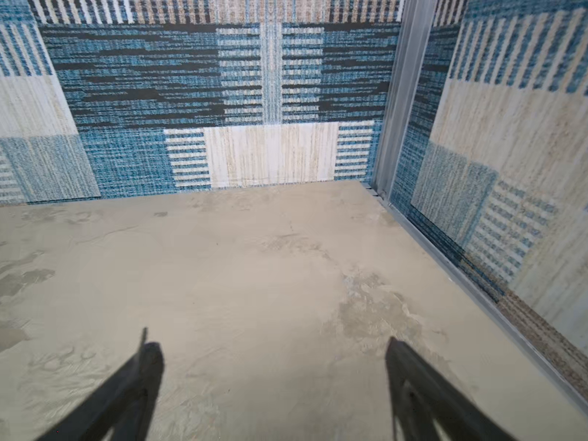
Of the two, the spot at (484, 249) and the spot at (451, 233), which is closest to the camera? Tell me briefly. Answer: Looks like the spot at (484, 249).
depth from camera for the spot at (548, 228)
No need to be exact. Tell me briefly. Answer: Close to 27 centimetres.
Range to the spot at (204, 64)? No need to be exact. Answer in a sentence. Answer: That's 39 centimetres.
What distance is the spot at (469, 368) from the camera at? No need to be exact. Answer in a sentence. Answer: It's about 22 centimetres away.
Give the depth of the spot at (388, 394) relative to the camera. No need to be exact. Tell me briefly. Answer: Maybe 20 centimetres.
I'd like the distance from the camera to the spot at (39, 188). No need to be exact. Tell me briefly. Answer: 42 centimetres from the camera.
